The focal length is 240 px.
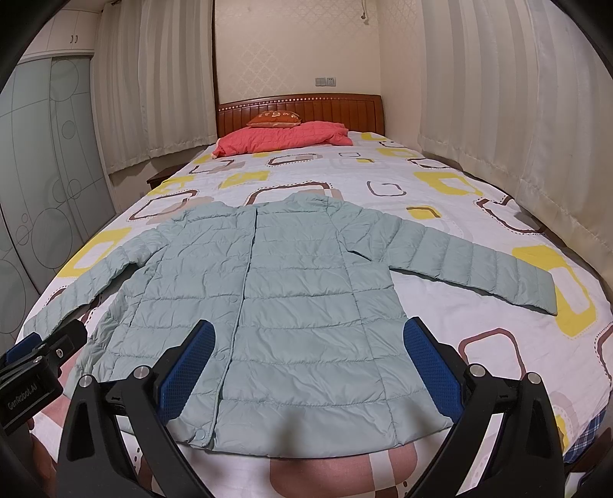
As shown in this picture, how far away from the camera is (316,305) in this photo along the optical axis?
288 mm

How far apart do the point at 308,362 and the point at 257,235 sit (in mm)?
278

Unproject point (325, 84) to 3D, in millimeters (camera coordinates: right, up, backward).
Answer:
(126, 1385, -1533)

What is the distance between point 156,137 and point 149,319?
1.97 metres

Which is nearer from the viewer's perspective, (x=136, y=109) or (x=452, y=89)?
(x=452, y=89)

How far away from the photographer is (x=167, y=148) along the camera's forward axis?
1.60 meters

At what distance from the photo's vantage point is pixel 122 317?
273 millimetres

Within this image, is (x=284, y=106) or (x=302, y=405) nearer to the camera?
(x=302, y=405)

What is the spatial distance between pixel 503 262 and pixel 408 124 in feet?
4.16

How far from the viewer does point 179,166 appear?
1683 mm

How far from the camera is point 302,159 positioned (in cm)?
102.0

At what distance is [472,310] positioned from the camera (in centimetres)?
27.8

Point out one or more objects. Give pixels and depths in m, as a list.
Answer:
- red quilt (284,140): 1.313 m

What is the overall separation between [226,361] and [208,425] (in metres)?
0.08

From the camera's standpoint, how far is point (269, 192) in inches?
26.95

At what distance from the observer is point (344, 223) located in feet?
1.54

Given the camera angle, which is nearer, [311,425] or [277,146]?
[311,425]

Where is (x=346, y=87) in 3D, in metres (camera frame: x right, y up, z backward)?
(0.292, 1.381, -1.546)
